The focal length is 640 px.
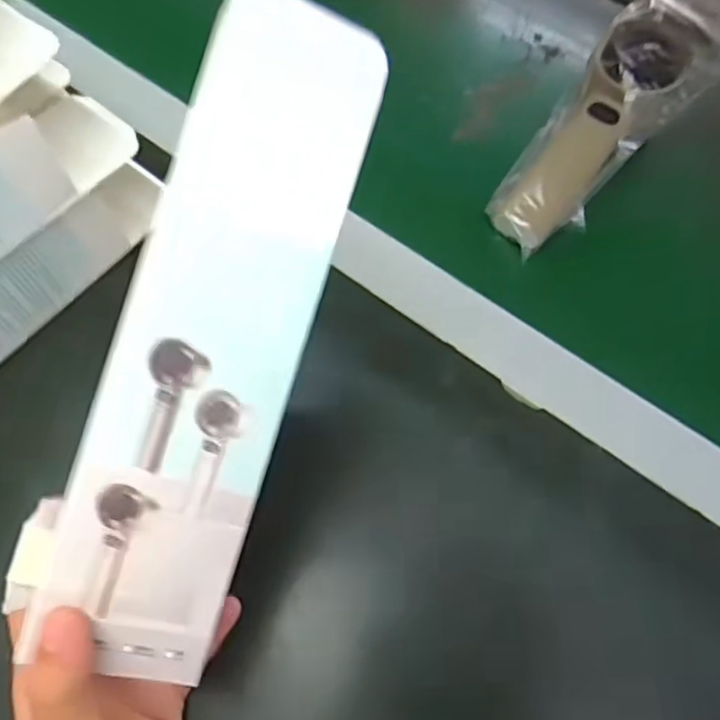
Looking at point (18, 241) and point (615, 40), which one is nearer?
point (18, 241)

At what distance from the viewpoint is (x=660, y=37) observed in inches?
15.75

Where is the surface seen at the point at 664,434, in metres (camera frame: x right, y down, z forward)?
(0.162, 0.039, 0.341)

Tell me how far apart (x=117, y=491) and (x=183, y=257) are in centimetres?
7.9

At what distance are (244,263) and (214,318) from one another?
0.82 inches

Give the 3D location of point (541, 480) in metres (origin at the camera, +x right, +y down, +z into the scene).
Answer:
(0.093, 0.062, 0.332)

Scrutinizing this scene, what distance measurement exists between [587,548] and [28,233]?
31.9 cm

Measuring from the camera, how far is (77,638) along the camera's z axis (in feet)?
0.65

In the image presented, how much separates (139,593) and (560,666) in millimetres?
212

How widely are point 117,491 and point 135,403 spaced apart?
30mm

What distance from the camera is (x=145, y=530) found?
213 mm

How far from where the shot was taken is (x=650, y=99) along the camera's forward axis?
392 mm

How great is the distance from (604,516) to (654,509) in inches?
0.91

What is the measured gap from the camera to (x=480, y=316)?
1.227 ft

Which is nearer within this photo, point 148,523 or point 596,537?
point 148,523

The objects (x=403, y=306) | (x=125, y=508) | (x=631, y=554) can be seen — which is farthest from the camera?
(x=403, y=306)

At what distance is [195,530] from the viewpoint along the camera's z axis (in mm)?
218

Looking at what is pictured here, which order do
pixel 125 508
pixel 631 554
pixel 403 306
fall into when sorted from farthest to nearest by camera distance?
pixel 403 306 → pixel 631 554 → pixel 125 508

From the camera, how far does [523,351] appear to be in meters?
0.36

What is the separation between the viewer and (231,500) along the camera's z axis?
0.726ft

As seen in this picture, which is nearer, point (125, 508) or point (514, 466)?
point (125, 508)

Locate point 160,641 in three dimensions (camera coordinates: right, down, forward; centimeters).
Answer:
(-6.7, 9.5, 21.5)

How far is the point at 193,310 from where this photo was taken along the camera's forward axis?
212 mm
